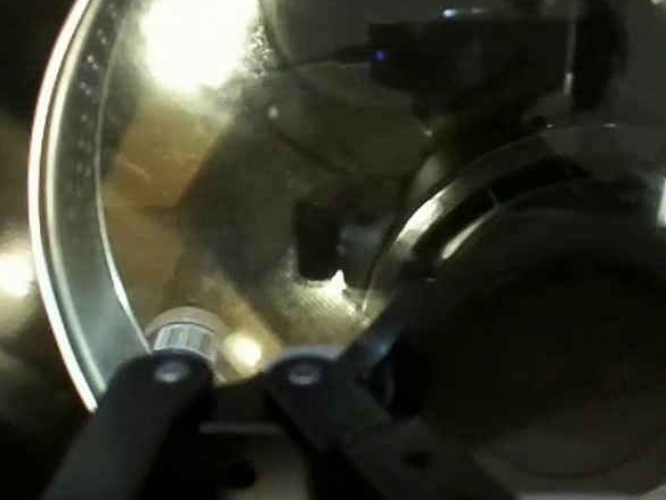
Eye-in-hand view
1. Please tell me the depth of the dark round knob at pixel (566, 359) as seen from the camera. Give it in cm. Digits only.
13.0
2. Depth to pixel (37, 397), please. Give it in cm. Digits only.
45.7
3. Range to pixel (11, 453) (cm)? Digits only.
47.3
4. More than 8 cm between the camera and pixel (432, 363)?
yes
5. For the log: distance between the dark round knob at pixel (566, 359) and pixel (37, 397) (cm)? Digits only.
38.4
